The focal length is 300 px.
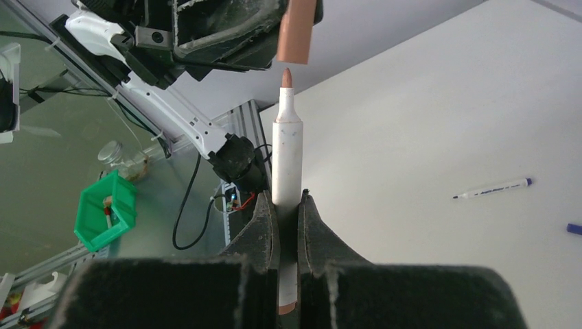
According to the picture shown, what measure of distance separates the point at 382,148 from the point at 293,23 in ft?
1.729

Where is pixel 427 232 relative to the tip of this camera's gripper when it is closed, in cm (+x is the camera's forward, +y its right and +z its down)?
(32.3, 21.7, 9.1)

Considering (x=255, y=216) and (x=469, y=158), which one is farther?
(x=469, y=158)

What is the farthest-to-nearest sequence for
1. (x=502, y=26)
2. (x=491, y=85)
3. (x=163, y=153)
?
(x=163, y=153)
(x=502, y=26)
(x=491, y=85)

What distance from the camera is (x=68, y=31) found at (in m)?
0.405

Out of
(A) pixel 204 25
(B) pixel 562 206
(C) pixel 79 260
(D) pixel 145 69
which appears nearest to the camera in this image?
(A) pixel 204 25

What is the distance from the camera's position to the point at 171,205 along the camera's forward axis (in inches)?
29.36

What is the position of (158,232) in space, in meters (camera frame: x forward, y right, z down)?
(0.708, -0.324, 0.162)

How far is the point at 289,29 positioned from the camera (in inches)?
4.23

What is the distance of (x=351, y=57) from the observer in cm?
84.7

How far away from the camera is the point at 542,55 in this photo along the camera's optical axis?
581mm

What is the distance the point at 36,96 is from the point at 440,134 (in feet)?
3.064

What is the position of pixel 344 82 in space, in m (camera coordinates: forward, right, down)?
(0.767, 0.132, -0.213)

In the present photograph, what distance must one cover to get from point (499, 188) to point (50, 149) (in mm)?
1087

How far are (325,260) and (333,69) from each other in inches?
33.65

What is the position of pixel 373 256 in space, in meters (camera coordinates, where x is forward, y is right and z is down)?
(0.484, 0.132, 0.151)

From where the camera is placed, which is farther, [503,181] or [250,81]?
[250,81]

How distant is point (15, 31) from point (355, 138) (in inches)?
29.43

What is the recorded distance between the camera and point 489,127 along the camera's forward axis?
53.5 centimetres

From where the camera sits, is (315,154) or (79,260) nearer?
(315,154)

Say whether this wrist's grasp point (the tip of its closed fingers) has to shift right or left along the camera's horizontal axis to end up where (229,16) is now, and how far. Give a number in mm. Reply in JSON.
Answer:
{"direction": "left", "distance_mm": 28}

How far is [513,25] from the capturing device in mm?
657

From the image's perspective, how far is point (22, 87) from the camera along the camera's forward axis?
697 mm

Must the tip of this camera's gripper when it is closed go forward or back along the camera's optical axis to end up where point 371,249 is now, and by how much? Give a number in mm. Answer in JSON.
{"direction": "forward", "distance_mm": 343}

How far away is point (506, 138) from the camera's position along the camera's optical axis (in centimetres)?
51.1

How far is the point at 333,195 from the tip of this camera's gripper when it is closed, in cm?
44.2

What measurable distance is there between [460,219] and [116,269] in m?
0.522
